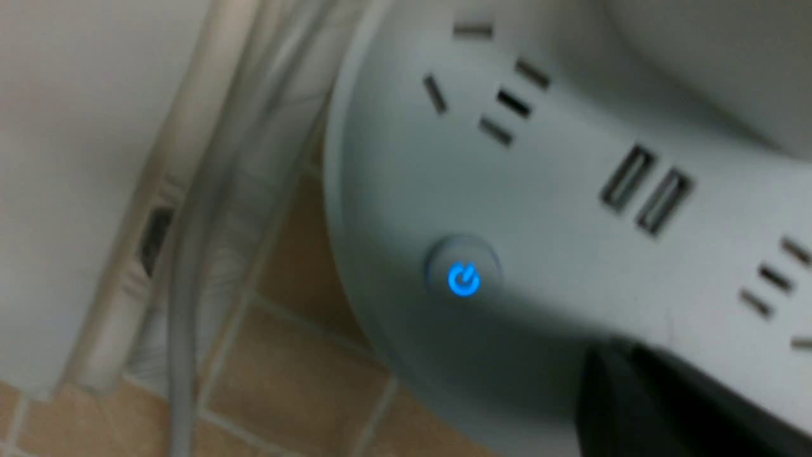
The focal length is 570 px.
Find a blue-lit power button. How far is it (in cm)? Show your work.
Position in the image: (464, 268)
Edge pixels: (427, 265), (501, 268)
Apparent span = √((501 - 427)² + (268 - 265)²) = 74 px
Actual span ≈ 1.6 cm
Depth = focal length × actual span / apparent span = 570 × 1.6 / 74 = 12.3 cm
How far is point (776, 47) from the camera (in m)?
0.080
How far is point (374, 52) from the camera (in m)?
0.120
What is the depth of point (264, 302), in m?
0.162
